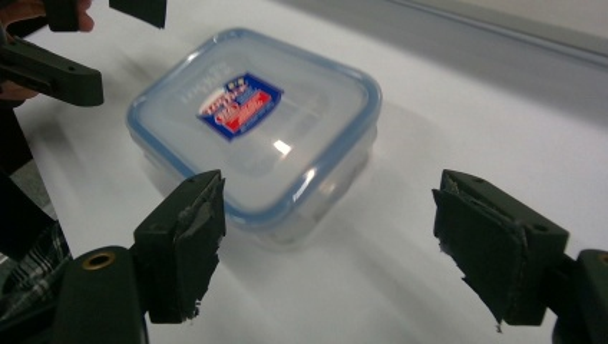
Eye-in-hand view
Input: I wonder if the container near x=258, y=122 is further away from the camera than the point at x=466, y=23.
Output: no
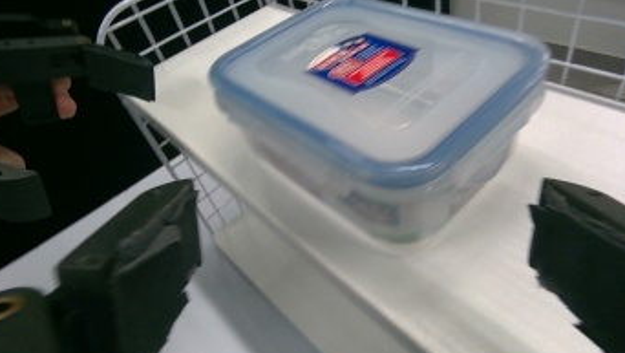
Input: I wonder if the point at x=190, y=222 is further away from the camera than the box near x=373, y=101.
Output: no
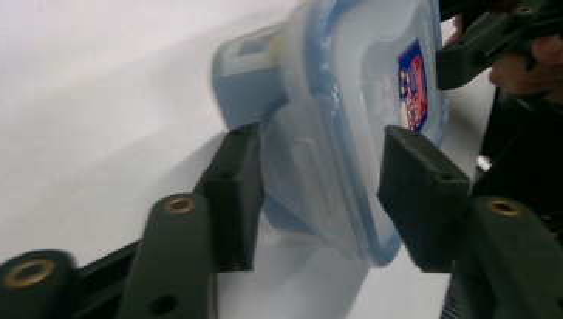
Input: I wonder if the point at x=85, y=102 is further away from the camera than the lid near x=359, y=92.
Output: yes
